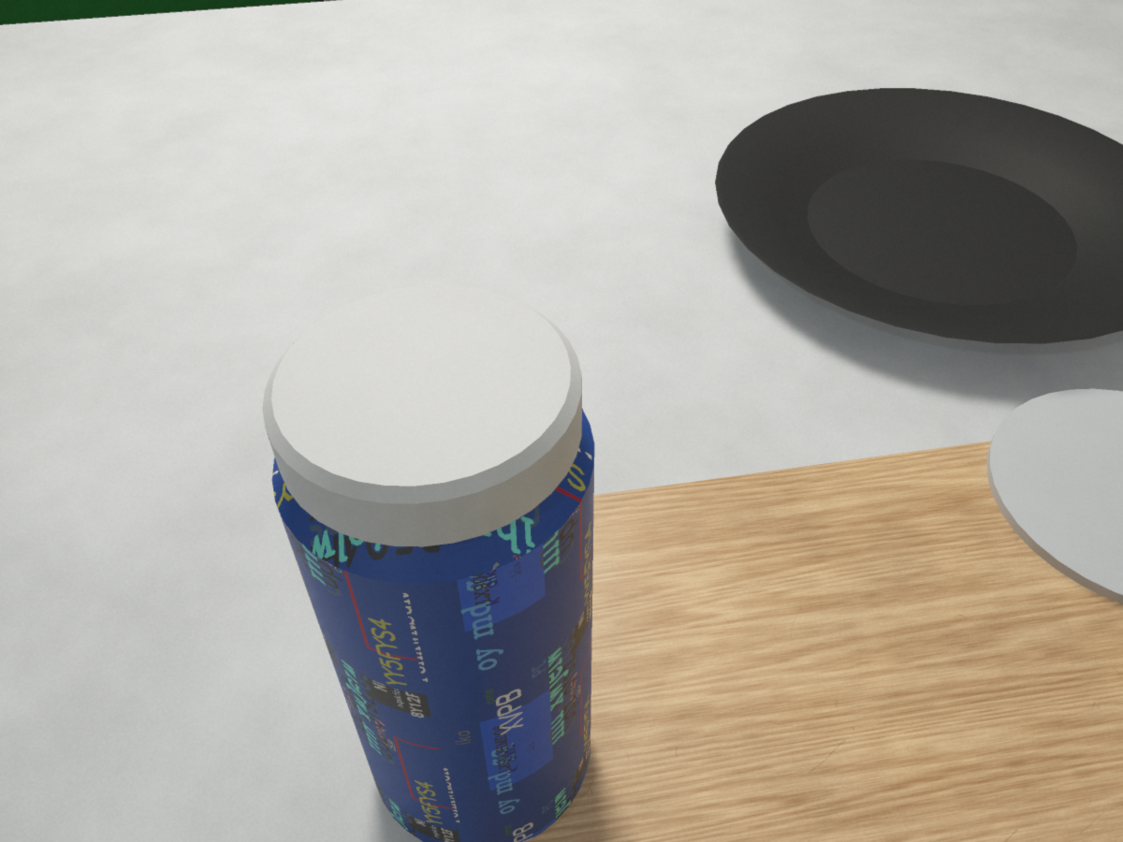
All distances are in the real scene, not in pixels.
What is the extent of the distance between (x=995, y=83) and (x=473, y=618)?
533mm

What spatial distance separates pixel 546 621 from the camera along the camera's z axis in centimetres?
18.3

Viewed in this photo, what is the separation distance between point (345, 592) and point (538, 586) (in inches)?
1.36

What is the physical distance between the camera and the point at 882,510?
331 mm

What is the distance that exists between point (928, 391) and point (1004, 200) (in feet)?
0.492

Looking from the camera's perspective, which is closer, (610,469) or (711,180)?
(610,469)

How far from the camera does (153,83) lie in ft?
1.896

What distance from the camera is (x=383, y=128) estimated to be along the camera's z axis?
0.534 metres

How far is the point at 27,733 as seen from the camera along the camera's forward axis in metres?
0.277

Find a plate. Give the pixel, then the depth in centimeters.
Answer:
(936, 212), 45.7 centimeters

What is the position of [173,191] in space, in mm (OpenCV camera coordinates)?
(-201, -119, 490)

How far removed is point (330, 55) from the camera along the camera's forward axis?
60.3cm

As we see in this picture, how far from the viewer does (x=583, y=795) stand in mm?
261

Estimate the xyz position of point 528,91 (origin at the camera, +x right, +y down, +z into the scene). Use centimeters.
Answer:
(-2.0, -19.7, 56.3)

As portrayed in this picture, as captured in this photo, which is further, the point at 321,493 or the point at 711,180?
the point at 711,180

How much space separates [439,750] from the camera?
204 mm

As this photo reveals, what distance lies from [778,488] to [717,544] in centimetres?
3.5

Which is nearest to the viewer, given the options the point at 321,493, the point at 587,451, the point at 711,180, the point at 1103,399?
the point at 321,493
